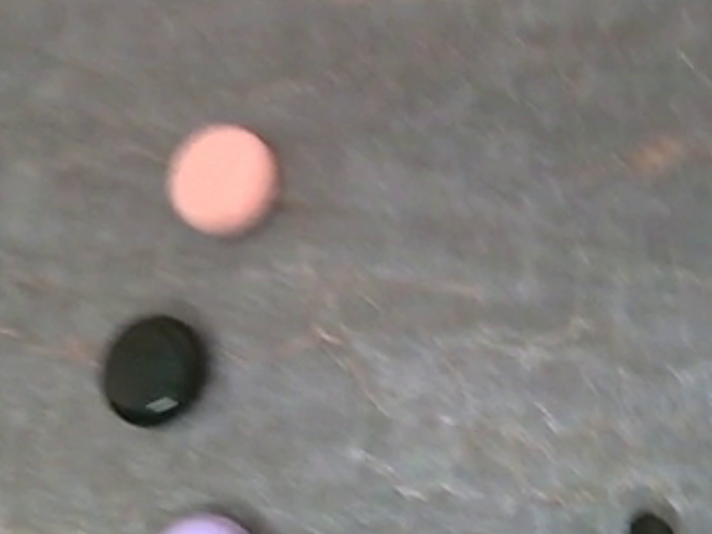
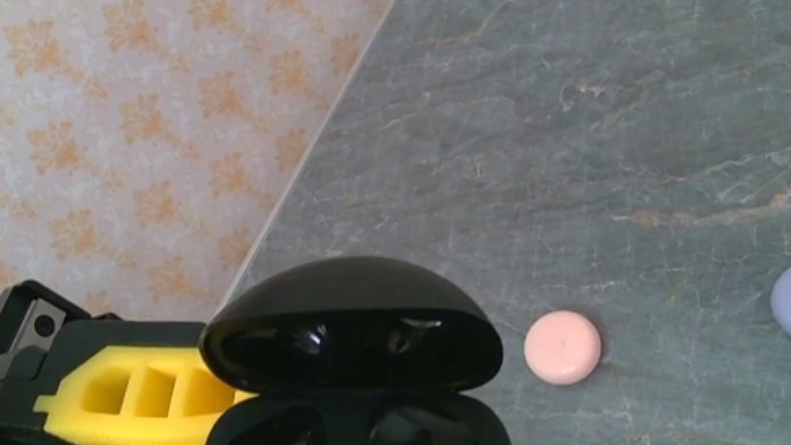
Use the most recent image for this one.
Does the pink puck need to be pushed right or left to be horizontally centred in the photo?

left

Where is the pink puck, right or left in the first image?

left

